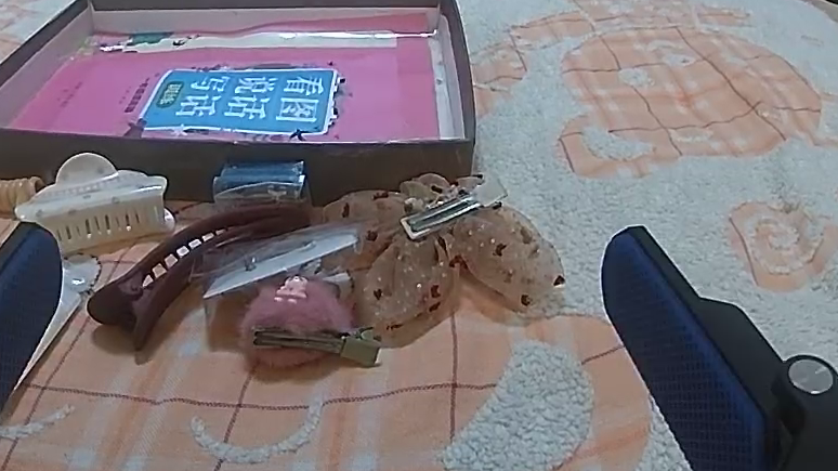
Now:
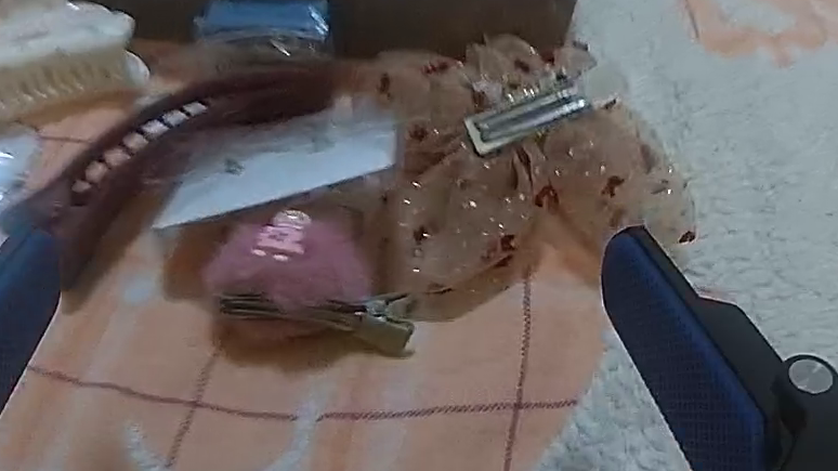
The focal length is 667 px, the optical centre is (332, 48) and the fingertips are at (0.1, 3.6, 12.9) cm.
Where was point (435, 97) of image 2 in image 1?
[381, 213]
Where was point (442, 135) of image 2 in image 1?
[386, 235]
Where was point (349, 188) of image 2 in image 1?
[329, 268]
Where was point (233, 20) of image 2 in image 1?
[238, 177]
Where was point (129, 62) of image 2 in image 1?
[162, 212]
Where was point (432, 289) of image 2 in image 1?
[389, 326]
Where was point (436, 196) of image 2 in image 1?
[387, 272]
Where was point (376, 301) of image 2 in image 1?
[354, 331]
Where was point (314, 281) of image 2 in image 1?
[314, 314]
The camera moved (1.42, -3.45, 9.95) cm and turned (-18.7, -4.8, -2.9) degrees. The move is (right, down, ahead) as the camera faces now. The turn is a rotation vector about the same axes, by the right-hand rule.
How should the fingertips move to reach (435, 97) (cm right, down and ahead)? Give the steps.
In image 1: (381, 213)
Lens distortion: small
Without the rotation = (381, 213) rotated by (18.7, 4.8, 2.9) degrees = (433, -4)
Shift in y = -4 - 97 = -101 px
Pixels from centre = -4 - 48 = -52 px
Depth = (focal length * move down - pixels from centre * move ahead) / shift = (667 * (-3.45) - (-52) * 9.95) / (-101) = (-2301.15 - (-517.4)) / (-101) = -1783.75 / (-101) = 17.7 cm
Right of the camera = (x - centre x) * depth / focal length = (435 - 332) * 17.7 / 667 = 2.7 cm
Down from the camera = (y - centre y) * depth / focal length = (97 - 48) * 17.7 / 667 = 1.3 cm
From the fingertips = (right, down, depth) - fingertips = (2.7, 1.3, 17.7) - (0.1, 3.6, 12.9) = (2.6, -2.3, 4.8) cm
Between the fingers? no
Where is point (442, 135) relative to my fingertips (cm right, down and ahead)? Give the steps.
In image 1: (386, 235)
Lens distortion: small
Without the rotation = (386, 235) rotated by (18.7, 4.8, 2.9) degrees = (436, 17)
Shift in y = 17 - 135 = -118 px
Pixels from centre = 17 - 48 = -31 px
Depth = (focal length * move down - pixels from centre * move ahead) / shift = (667 * (-3.45) - (-31) * 9.95) / (-118) = (-2301.15 - (-308.45)) / (-118) = -1992.7 / (-118) = 16.9 cm
Right of the camera = (x - centre x) * depth / focal length = (442 - 332) * 16.9 / 667 = 2.8 cm
Down from the camera = (y - centre y) * depth / focal length = (135 - 48) * 16.9 / 667 = 2.2 cm
From the fingertips = (right, down, depth) - fingertips = (2.8, 2.2, 16.9) - (0.1, 3.6, 12.9) = (2.7, -1.4, 4.0) cm
Between the fingers? no
